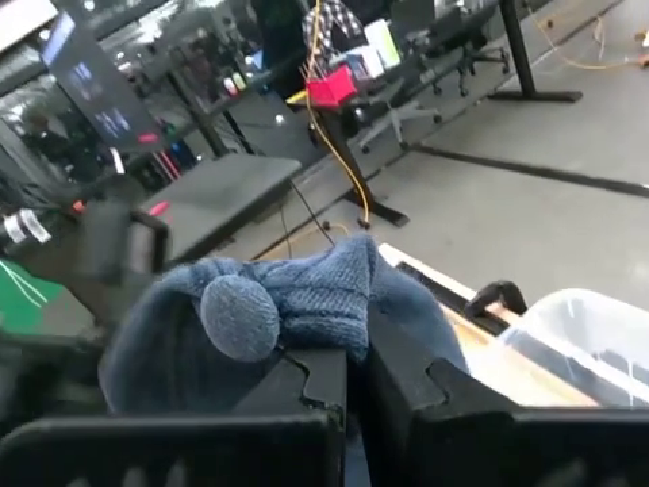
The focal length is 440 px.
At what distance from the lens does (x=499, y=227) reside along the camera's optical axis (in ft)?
7.165

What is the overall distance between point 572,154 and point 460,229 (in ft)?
2.398

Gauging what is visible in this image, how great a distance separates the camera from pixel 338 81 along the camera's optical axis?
2294mm

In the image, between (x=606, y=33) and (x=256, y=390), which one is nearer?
(x=256, y=390)

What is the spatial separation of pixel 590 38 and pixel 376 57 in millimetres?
2179

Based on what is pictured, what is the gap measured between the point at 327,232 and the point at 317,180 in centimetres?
96.4

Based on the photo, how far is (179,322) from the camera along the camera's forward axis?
9.5 centimetres

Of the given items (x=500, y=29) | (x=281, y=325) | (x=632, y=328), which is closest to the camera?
(x=281, y=325)

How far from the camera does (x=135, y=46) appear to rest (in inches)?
137.81

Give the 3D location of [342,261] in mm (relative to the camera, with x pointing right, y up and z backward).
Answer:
(4, -4, -93)

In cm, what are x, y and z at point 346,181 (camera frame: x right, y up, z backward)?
(17.5, 49.0, -350.7)

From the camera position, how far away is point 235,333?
84 millimetres

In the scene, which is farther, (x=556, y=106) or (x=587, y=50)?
(x=587, y=50)

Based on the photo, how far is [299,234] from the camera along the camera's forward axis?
123.95 inches

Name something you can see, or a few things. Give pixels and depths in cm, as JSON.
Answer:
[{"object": "pom-pom", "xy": [241, 318], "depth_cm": 8.4}]

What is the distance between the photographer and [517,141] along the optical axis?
9.012 ft

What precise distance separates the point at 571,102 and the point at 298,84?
2.310 metres

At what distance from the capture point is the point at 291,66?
4005 millimetres
